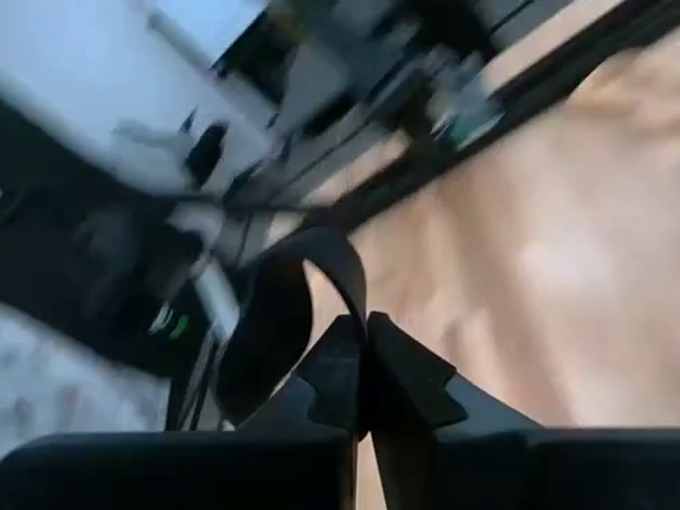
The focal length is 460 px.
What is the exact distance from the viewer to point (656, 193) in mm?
370

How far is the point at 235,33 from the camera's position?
10.247ft

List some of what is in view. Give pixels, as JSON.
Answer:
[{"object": "black rubber band", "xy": [310, 291]}]

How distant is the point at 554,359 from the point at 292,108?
2.672ft

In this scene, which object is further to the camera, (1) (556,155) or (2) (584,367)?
(1) (556,155)

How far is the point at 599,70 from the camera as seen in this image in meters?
0.48

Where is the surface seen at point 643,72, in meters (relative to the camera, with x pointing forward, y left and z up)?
(0.454, -0.292, 0.175)

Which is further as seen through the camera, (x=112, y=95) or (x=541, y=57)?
(x=112, y=95)

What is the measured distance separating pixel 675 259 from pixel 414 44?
61.4cm

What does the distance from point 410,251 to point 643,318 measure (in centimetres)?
25.6

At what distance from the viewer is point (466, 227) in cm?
49.5

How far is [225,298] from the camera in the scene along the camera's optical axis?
0.69m

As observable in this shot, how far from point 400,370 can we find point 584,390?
29.7cm

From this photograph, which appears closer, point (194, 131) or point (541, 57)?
point (541, 57)

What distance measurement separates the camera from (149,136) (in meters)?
3.21

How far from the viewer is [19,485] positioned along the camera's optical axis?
0.04 m

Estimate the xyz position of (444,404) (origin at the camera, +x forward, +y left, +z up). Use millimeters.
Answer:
(65, -15, -21)

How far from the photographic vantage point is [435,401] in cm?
6.6
